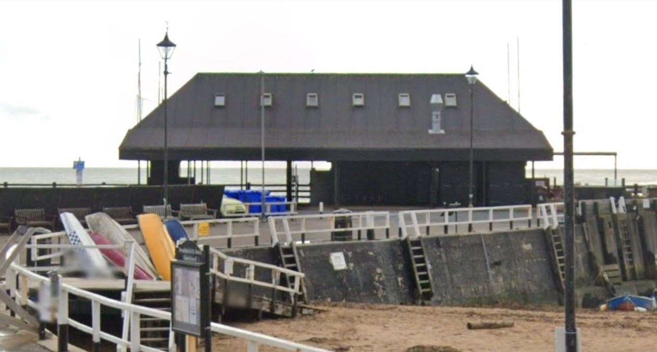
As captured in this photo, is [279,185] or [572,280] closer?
[572,280]

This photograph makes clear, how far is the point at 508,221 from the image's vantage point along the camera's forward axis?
36.6 meters

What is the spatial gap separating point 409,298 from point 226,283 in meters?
11.3

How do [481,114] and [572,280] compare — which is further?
[481,114]

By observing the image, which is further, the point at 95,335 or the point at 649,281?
the point at 649,281

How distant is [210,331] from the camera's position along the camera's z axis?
1085 cm

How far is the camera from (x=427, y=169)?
52438 millimetres

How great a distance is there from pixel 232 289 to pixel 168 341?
217 inches

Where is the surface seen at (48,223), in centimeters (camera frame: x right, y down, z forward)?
(-946, 161, 3497)

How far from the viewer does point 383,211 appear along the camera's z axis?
4872 centimetres

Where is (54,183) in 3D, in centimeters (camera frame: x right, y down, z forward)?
(-1063, 27, 4019)

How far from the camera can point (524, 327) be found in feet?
77.6

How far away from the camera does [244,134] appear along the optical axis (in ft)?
170

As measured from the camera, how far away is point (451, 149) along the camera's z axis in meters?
50.2

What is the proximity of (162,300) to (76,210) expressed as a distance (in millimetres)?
18566

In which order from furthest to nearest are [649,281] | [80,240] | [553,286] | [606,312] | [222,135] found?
[222,135], [649,281], [553,286], [606,312], [80,240]

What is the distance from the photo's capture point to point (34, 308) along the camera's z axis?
15844mm

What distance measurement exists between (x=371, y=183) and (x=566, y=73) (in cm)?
4052

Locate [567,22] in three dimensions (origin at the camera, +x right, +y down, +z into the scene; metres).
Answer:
(2.91, -1.87, 12.57)

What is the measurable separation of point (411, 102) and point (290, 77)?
664 centimetres

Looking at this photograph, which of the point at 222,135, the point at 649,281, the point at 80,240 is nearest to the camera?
the point at 80,240

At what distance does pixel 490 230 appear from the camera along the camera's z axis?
36438 millimetres

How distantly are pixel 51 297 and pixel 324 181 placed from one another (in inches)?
1546
